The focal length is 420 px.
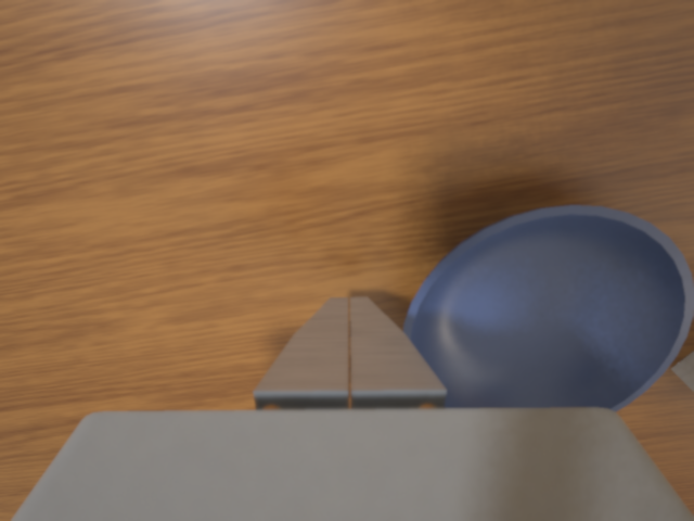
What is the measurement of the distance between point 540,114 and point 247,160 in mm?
98

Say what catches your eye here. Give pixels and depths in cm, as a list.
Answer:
- bowl [554,310]: 16.8 cm

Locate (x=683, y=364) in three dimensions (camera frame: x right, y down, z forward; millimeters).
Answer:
(145, 45, 182)

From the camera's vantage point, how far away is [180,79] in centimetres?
13.3

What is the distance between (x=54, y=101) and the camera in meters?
0.136

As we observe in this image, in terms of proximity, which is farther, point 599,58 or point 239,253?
point 239,253

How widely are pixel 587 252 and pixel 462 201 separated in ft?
0.164

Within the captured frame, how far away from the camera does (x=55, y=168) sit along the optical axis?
146 mm

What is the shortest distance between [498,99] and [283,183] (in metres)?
0.076

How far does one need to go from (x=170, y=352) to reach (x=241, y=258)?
0.058 m

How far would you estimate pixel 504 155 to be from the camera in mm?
144

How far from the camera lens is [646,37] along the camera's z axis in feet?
0.419

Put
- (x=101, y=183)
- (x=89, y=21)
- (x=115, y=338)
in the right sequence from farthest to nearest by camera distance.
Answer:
(x=115, y=338) → (x=101, y=183) → (x=89, y=21)

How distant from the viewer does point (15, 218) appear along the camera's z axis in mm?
155

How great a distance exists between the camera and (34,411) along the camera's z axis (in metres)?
0.199

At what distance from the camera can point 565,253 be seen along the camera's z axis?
0.156m

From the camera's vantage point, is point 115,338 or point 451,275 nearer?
point 451,275

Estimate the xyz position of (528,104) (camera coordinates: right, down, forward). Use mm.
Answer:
(59, -50, 136)
